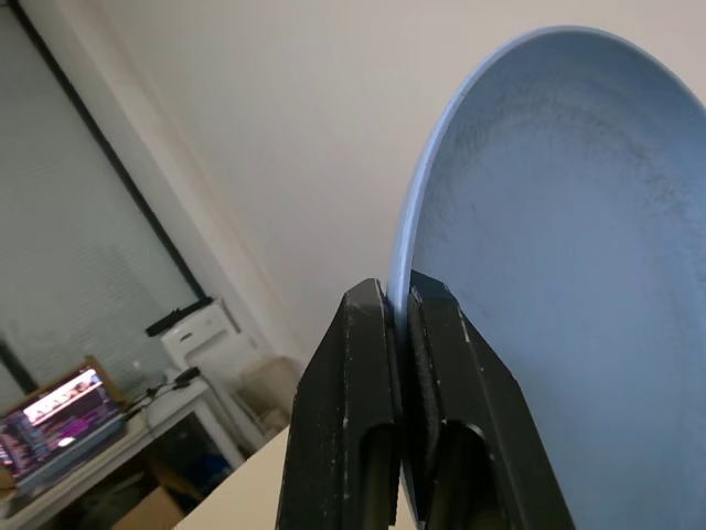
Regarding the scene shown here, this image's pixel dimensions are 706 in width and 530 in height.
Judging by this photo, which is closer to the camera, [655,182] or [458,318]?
[458,318]

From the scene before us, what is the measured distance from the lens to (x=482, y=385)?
65mm

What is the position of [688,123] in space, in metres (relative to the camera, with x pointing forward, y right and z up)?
(0.163, 0.130, 0.054)

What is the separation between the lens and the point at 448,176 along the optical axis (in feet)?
0.386

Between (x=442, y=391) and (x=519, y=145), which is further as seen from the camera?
(x=519, y=145)

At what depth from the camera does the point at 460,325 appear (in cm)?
7.3

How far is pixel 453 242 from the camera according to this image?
118 millimetres

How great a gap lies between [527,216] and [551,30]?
54mm

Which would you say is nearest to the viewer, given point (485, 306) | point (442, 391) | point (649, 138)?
point (442, 391)

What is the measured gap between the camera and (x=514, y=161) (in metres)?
0.136

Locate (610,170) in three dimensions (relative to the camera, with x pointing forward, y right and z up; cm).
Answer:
(16.3, 10.0, 3.6)

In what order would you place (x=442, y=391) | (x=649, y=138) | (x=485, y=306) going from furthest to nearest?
(x=649, y=138) → (x=485, y=306) → (x=442, y=391)

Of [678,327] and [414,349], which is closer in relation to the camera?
[414,349]

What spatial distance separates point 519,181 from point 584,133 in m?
0.040

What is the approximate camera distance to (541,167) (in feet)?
0.472

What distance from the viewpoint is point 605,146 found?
6.32 inches

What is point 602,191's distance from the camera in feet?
0.528

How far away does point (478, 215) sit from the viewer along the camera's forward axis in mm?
126

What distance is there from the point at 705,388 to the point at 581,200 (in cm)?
8.4

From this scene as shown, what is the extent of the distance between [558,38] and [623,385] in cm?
11.6

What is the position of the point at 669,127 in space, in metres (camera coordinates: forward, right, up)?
(0.166, 0.124, 0.053)
